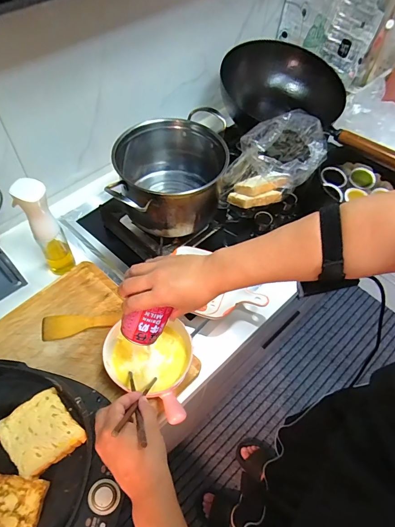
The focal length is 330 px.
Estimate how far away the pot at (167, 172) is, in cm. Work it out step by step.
Edge pixels: (167, 118), (167, 238)
Actual span ≈ 25.3 cm
Apparent span = 238 - 118 = 120 px
Depth = focal length × actual span / apparent span = 330 × 25.3 / 120 = 69.6 cm
